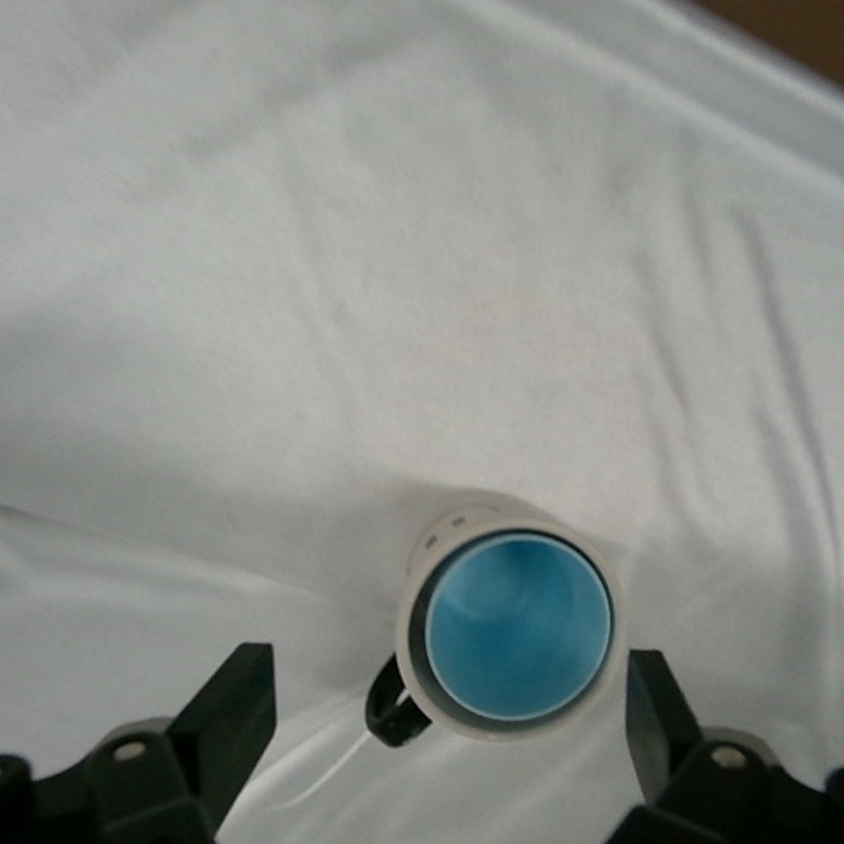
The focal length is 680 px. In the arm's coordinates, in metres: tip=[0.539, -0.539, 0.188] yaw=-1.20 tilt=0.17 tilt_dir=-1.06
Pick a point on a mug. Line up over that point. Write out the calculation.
Mug: pixel (461, 528)
Going straight down, the gripper lands at: (422, 566)
Error right in the image ≈ 0.019 m
Error up in the image ≈ 0.012 m
Image right, in the arm's axes = (cos(yaw), sin(yaw)) = (cos(-1.20), sin(-1.20)) = (0.362, -0.932)
Image up, in the arm's axes = (-sin(yaw), cos(yaw)) = (0.932, 0.362)
Move = error right × image right + error up × image up = 0.019 × (0.362, -0.932) + 0.012 × (0.932, 0.362) = (0.018, -0.013) m
Goal = tip + move = (0.539, -0.539) + (0.018, -0.013) = (0.557, -0.552) m
Length of the move = √(0.018² + (-0.013)²) = 0.022 m
Lined up already (within 0.02 m)? 0.022 ≥ 0.02, so no
